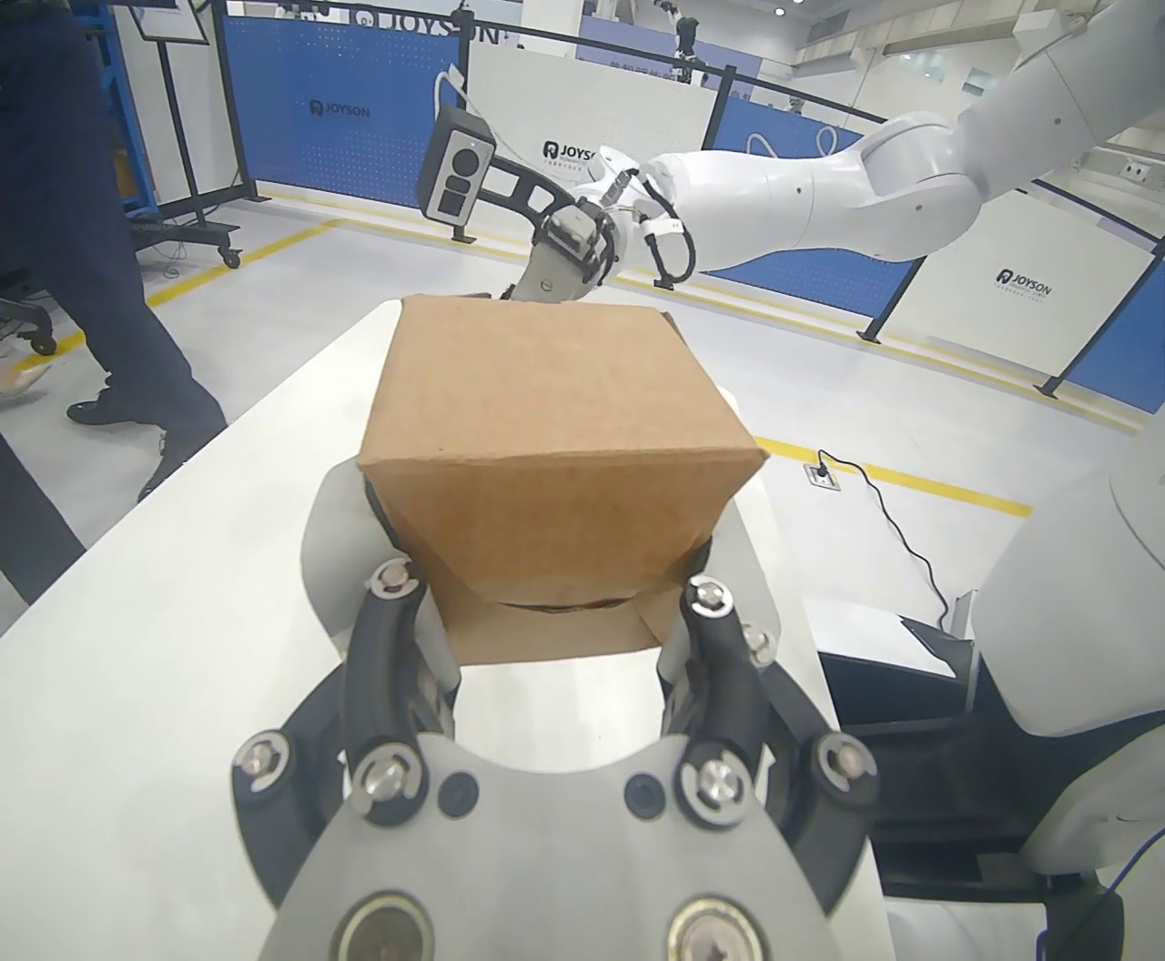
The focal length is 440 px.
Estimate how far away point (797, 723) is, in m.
0.077
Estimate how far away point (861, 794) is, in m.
0.065
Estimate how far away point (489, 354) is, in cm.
10.2
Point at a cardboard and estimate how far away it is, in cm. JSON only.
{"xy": [552, 459], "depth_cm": 8.0}
